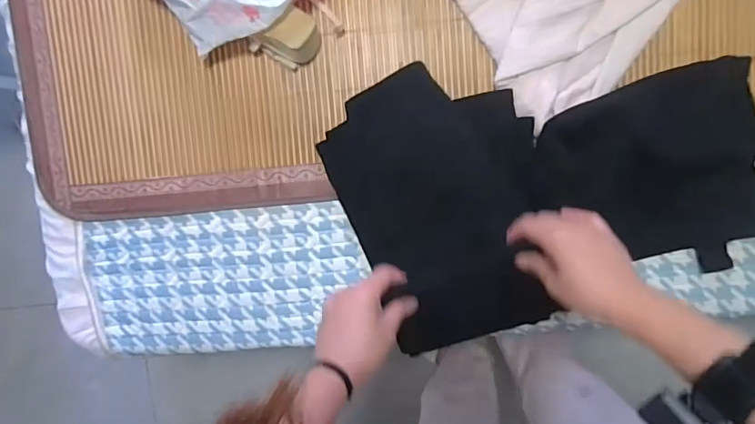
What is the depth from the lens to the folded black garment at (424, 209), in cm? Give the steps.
Edge pixels: (394, 72), (503, 330)
Actual span parallel to the image plane ~ 36.3 cm
Span in the image = sqrt((503 - 394)**2 + (330 - 72)**2) = 280 px
Focal length ~ 510 px
Depth = focal length * actual span / span in the image = 510 * 36.3 / 280 = 66.1 cm
